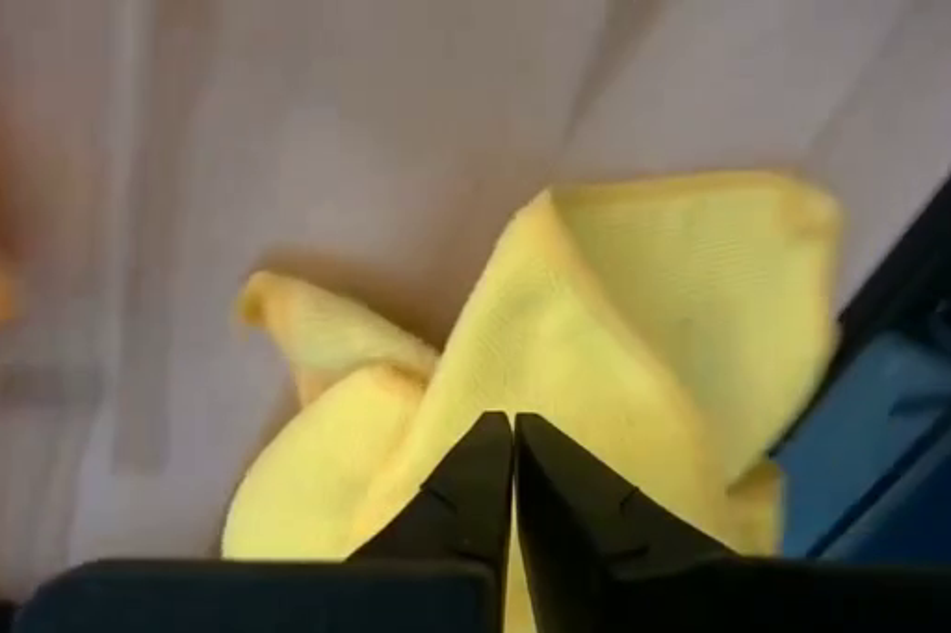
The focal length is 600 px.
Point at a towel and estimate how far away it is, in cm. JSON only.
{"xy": [662, 279], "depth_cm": 17.6}
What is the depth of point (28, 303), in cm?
16.7
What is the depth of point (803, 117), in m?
0.167
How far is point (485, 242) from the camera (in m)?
0.176
